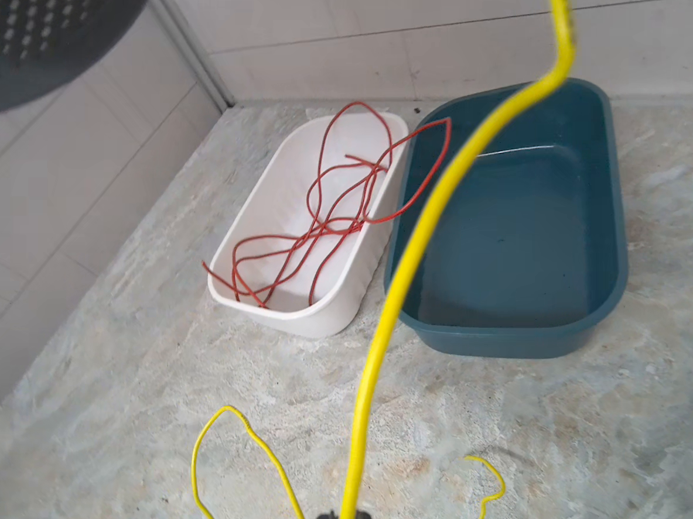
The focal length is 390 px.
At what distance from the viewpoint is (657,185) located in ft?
1.15

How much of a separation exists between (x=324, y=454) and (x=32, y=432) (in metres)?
0.41

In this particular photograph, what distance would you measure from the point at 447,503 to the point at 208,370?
0.28 m

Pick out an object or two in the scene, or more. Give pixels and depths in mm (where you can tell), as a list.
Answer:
- tangled red wire [321,226]
- yellow cable [375,360]
- blue bin [516,251]: 363 mm
- white bin [327,318]: 348 mm

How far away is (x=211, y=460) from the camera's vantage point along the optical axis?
0.36m

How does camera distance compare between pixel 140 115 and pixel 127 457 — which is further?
pixel 140 115

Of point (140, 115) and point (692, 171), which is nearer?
point (692, 171)

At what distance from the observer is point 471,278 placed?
1.190 ft

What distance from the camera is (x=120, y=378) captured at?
464 millimetres

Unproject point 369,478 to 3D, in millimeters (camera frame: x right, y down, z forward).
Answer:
(18, 164, 294)

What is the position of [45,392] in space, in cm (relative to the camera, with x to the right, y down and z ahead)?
(-39.8, 16.7, 50.4)

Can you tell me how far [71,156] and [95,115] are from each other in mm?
71

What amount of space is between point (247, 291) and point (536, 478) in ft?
0.97

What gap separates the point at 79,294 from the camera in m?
0.65

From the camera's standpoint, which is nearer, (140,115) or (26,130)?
(26,130)

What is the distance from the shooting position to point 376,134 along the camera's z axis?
46.4 centimetres

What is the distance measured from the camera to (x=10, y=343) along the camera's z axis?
583 mm

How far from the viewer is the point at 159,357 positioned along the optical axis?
1.509 feet
